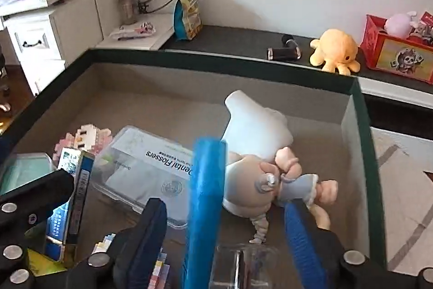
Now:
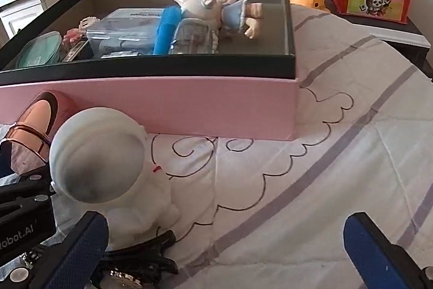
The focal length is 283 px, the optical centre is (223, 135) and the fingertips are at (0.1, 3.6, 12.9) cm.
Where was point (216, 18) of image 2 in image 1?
[271, 198]
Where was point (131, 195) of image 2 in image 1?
out of view
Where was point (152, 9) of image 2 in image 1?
[178, 149]
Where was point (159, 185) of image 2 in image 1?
out of view
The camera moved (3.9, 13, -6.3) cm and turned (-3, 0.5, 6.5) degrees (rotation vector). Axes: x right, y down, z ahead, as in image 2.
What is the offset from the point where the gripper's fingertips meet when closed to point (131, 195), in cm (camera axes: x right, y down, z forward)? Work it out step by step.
In image 1: out of view, so can't triangulate
Depth ≈ 12.6 cm
Right of the camera ≈ -4.4 cm
Down from the camera ≈ 2.8 cm
Offset = (right, down, depth) - fingertips = (-4.4, 2.8, 12.6) - (0.1, 3.6, 12.9) = (-4.5, -0.8, -0.3) cm
Would closing now pinch that exact spot? maybe
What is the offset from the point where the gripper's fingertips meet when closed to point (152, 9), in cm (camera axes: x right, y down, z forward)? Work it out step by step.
In image 1: (178, 149)
Lens distortion: too large to triangulate
Depth ≈ 26.2 cm
Right of the camera ≈ -7.3 cm
Down from the camera ≈ -12.8 cm
Offset = (right, down, depth) - fingertips = (-7.3, -12.8, 26.2) - (0.1, 3.6, 12.9) = (-7.4, -16.4, 13.3) cm
Would closing now pinch that exact spot? no
